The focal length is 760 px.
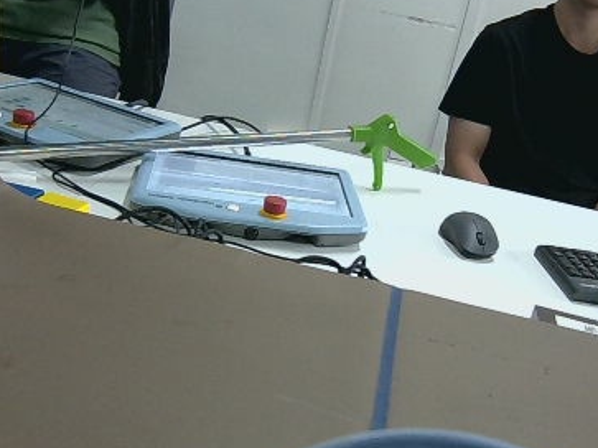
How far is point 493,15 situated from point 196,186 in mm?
1690

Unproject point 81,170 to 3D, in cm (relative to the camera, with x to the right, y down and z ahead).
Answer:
(-28.6, -7.1, 102.3)

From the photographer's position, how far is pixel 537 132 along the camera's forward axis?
161.7 cm

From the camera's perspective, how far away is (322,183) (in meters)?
1.074

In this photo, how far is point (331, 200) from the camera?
1029 millimetres

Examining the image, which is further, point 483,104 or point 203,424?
point 483,104

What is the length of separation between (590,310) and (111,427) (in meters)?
0.677

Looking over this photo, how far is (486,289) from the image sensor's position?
3.055 feet

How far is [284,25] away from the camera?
247.6 centimetres

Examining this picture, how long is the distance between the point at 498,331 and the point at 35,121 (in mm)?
722

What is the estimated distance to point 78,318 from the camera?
20.90 inches

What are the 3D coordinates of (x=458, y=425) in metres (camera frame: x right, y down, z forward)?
(0.104, 0.132, 0.492)

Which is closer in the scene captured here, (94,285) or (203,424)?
(203,424)

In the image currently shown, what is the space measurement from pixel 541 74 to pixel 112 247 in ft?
4.019

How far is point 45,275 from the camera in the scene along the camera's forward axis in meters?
0.575

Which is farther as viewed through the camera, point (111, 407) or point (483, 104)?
point (483, 104)

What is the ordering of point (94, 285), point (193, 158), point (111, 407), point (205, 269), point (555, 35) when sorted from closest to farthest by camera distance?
1. point (111, 407)
2. point (94, 285)
3. point (205, 269)
4. point (193, 158)
5. point (555, 35)

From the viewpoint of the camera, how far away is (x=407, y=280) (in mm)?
912

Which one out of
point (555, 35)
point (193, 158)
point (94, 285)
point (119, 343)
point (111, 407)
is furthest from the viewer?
point (555, 35)

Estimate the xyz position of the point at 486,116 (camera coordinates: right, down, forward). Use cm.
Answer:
(40.9, -23.5, 163.8)

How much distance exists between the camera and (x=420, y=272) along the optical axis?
3.072ft

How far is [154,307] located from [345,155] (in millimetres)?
748

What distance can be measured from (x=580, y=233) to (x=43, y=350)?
2.995ft
